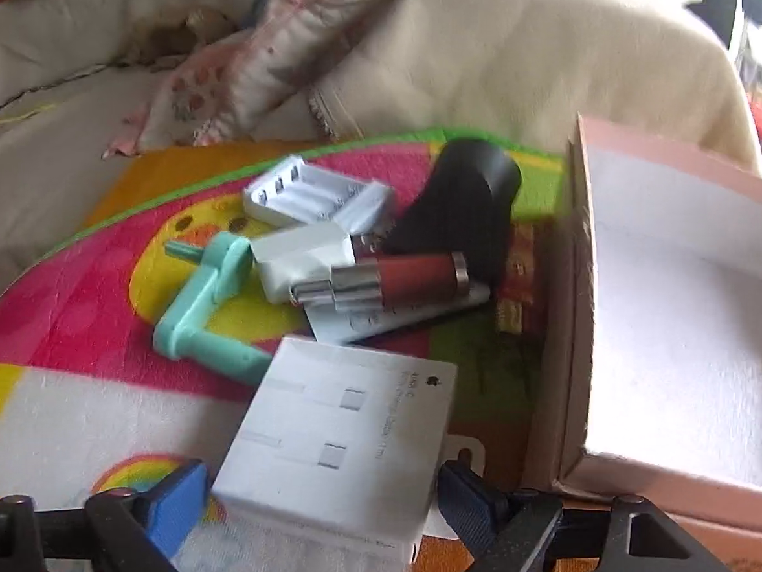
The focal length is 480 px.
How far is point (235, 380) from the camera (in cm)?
19.8
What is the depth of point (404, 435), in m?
0.144
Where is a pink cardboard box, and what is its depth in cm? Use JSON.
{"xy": [685, 376], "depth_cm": 17.3}
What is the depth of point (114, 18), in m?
0.772
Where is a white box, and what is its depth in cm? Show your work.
Location: (333, 455)
Edge pixels: (311, 538), (355, 348)
Apparent span = √((355 - 311)² + (538 - 348)²) = 195 px
Actual span ≈ 6.4 cm
Depth = focal length × actual span / apparent span = 480 × 6.4 / 195 = 15.8 cm
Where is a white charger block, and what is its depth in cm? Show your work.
Location: (300, 253)
Edge pixels: (258, 273), (352, 245)
Apparent span = √((352 - 258)² + (273 - 245)²) = 98 px
Actual span ≈ 4.3 cm
Depth = focal length × actual span / apparent span = 480 × 4.3 / 98 = 21.1 cm
